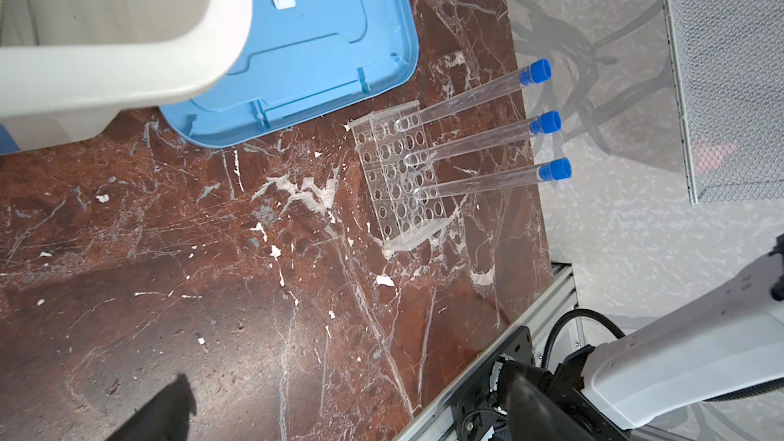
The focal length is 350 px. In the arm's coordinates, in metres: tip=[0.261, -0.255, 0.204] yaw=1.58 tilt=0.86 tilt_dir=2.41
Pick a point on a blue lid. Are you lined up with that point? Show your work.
Blue lid: at (309, 32)
Where the gripper would land if it went straight down: (173, 312)
Error right in the picture: about 0.098 m
Error up in the picture: about 0.226 m
Picture right, in the arm's axes = (cos(yaw), sin(yaw)) = (cos(1.58), sin(1.58)) = (-0.009, 1.000)
Picture up, in the arm's axes = (-sin(yaw), cos(yaw)) = (-1.000, -0.009)
Move = error right * picture right + error up * picture up = 0.098 * (-0.009, 1.000) + 0.226 * (-1.000, -0.009) = (-0.227, 0.096) m
Target = tip + move = (0.261, -0.255) + (-0.227, 0.096) = (0.034, -0.159) m
Length of the move = sqrt((-0.227)^2 + 0.096^2) = 0.246 m
Lined up (within 0.02 m)? 0.246 >= 0.02, so no
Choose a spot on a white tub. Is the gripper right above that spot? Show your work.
White tub: at (42, 68)
Where the gripper would land if it went straight down: (173, 312)
Error right in the picture: about -0.068 m
Error up in the picture: about 0.077 m
Picture right, in the arm's axes = (cos(yaw), sin(yaw)) = (cos(1.58), sin(1.58)) = (-0.009, 1.000)
Picture up, in the arm's axes = (-sin(yaw), cos(yaw)) = (-1.000, -0.009)
Move = error right * picture right + error up * picture up = -0.068 * (-0.009, 1.000) + 0.077 * (-1.000, -0.009) = (-0.076, -0.069) m
Target = tip + move = (0.261, -0.255) + (-0.076, -0.069) = (0.185, -0.324) m
Length of the move = sqrt((-0.076)^2 + (-0.069)^2) = 0.103 m
Lined up (within 0.02 m)? 0.103 >= 0.02, so no
